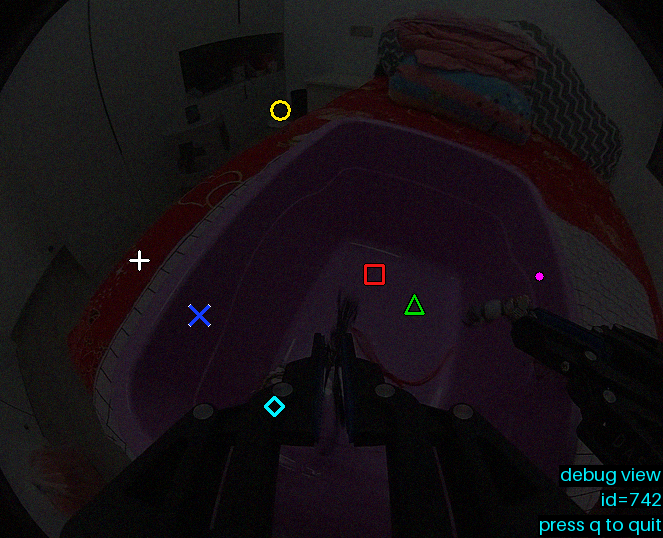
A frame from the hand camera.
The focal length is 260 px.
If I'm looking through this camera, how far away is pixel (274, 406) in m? 0.070 m from the camera.
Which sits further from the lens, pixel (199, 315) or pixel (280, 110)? That's pixel (280, 110).
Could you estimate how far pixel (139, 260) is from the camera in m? That's 0.360 m.
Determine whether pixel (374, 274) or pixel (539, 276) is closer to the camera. Going with pixel (539, 276).
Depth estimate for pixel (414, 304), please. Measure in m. 0.325 m or so.
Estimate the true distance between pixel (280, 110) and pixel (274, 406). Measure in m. Just about 2.383 m.
